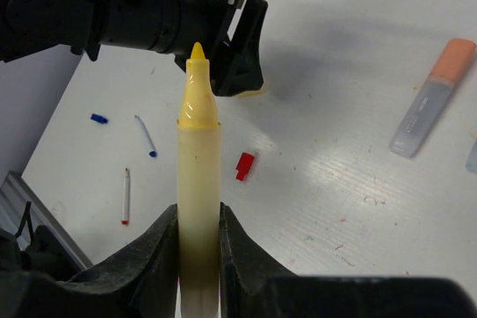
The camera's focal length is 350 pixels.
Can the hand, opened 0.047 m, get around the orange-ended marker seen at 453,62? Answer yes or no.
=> yes
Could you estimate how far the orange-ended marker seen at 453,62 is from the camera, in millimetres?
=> 315 mm
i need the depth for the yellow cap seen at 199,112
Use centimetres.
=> 10.7 cm
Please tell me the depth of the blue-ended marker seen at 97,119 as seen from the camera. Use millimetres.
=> 602 mm
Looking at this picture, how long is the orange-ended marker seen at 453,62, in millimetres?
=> 119 mm
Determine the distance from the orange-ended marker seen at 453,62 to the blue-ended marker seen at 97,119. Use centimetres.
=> 51.0 cm
